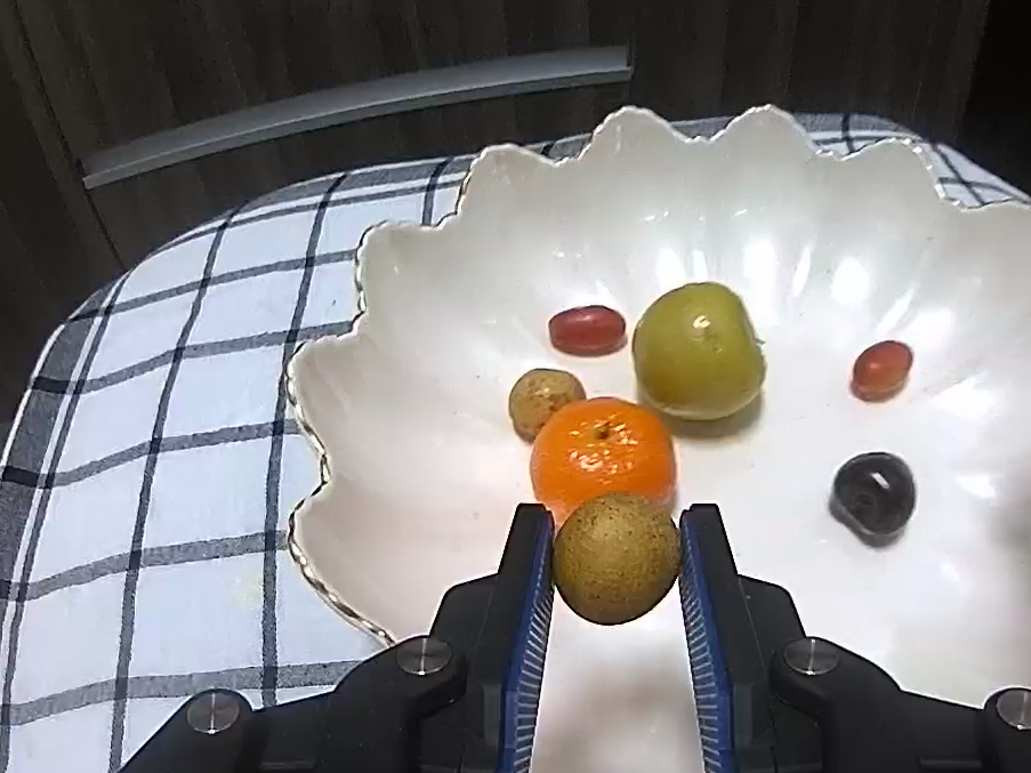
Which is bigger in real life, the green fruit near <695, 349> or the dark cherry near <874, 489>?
The green fruit
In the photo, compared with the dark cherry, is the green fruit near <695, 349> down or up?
Up
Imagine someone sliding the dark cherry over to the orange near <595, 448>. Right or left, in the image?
Left
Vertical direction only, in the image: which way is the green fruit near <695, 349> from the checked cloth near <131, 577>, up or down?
Up
